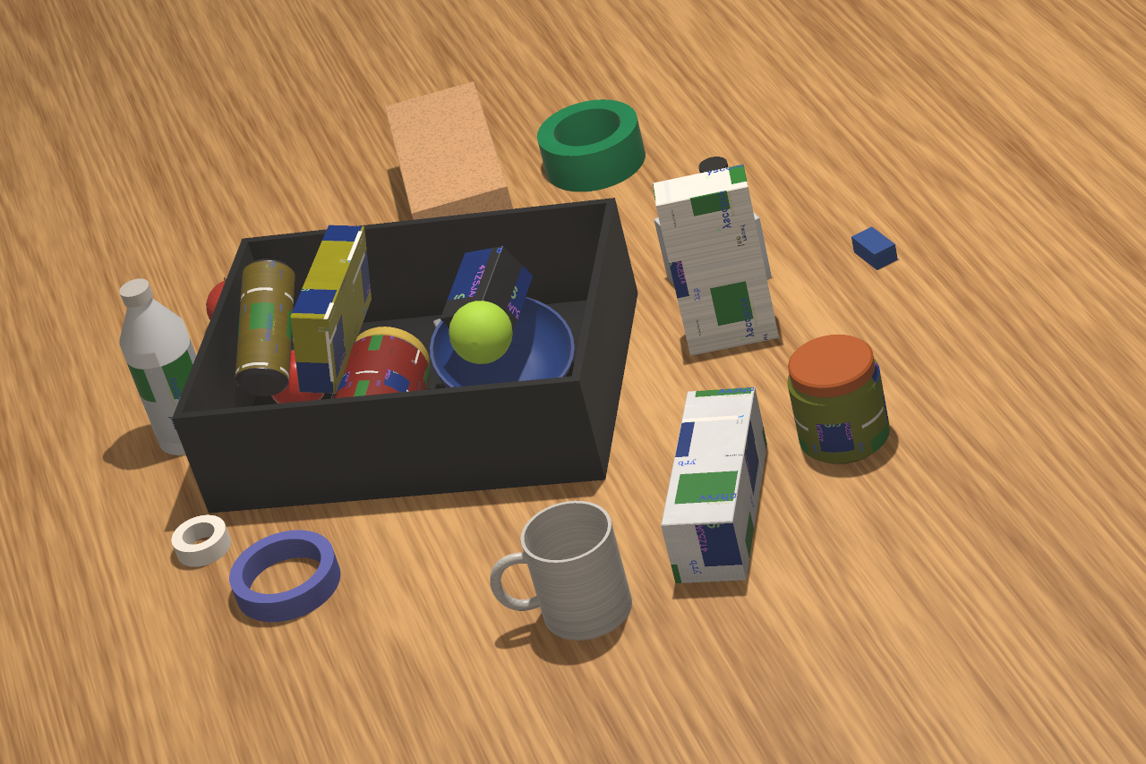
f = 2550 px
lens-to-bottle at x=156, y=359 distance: 251 cm
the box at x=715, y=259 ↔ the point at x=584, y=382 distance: 21 cm
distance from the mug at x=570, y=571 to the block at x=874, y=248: 58 cm
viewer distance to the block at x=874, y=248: 258 cm
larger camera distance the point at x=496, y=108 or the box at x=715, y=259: the point at x=496, y=108
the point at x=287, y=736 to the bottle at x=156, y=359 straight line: 47 cm
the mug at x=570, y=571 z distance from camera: 219 cm
